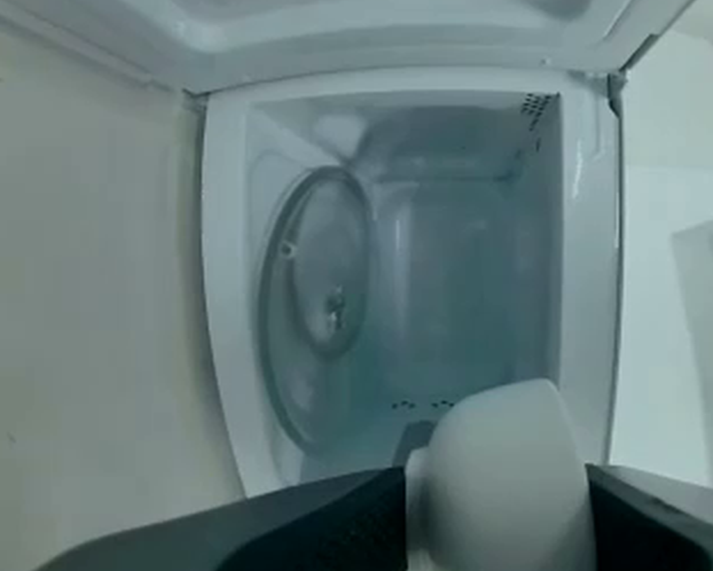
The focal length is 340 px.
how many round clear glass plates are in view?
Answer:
There is one round clear glass plate.
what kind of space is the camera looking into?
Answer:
It's looking into the light-colored cavity of an open microwave.
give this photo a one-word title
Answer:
Microwave
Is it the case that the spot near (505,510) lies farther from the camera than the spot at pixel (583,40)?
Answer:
no
